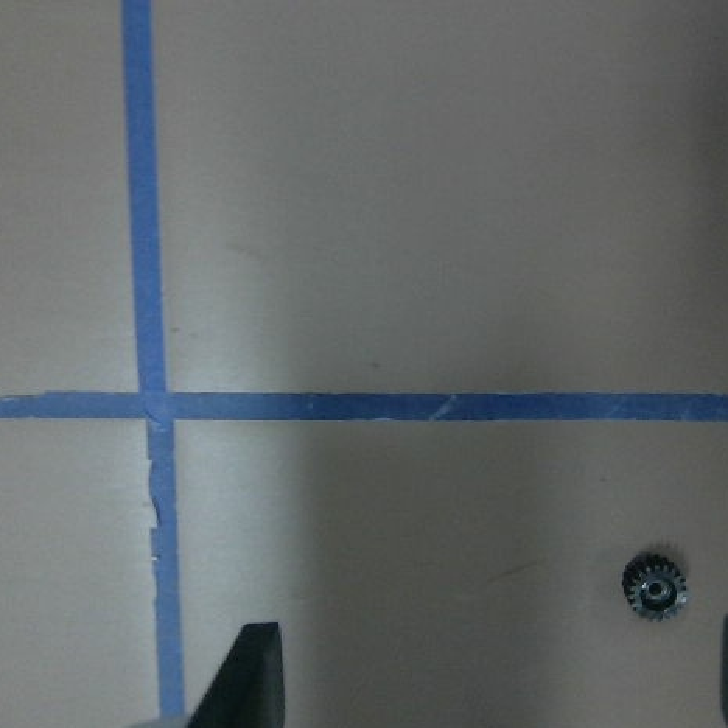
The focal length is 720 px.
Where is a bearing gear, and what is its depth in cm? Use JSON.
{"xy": [657, 591], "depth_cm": 26.8}
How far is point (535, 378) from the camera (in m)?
0.259
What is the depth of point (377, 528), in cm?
26.8
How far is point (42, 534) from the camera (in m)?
0.270
